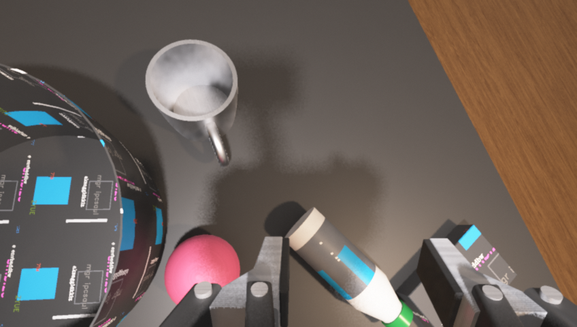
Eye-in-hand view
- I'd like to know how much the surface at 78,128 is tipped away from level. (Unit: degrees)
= 84
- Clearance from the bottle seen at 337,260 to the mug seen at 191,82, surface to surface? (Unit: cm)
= 9.1
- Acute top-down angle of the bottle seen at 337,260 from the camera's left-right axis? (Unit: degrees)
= 43
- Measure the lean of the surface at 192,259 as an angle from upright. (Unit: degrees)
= 65
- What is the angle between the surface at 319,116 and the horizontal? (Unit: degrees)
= 0
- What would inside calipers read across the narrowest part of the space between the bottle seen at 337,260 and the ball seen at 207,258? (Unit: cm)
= 4.8
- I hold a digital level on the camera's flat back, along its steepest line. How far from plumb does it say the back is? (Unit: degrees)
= 75
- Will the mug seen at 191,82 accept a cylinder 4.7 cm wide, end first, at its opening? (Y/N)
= Y
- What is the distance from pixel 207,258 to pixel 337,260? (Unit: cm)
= 12.0
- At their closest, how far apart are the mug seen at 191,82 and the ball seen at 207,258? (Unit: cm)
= 6.4
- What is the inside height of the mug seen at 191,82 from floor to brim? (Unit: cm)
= 7.4
